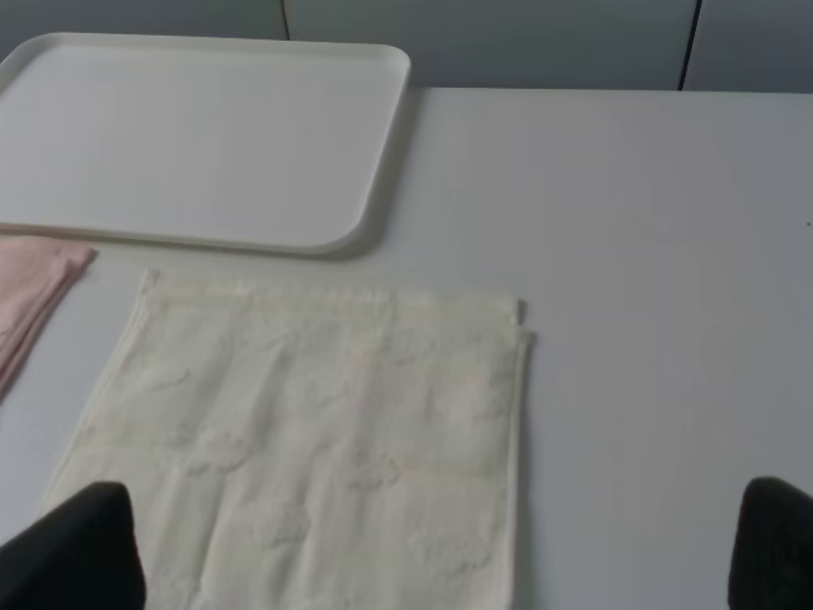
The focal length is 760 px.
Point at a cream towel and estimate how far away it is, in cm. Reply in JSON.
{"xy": [318, 439], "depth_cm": 40.8}
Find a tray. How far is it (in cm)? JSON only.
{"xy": [192, 135], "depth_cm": 60.1}
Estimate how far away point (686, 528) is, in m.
0.36
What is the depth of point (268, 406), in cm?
42.6
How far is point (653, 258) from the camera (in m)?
0.48
